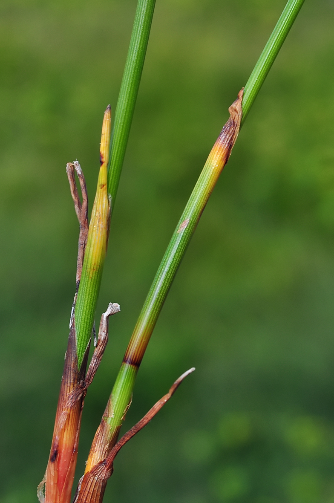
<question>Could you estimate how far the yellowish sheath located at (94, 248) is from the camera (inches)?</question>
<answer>3.1 inches</answer>
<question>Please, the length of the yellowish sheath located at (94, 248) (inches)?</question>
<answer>1.2 inches</answer>
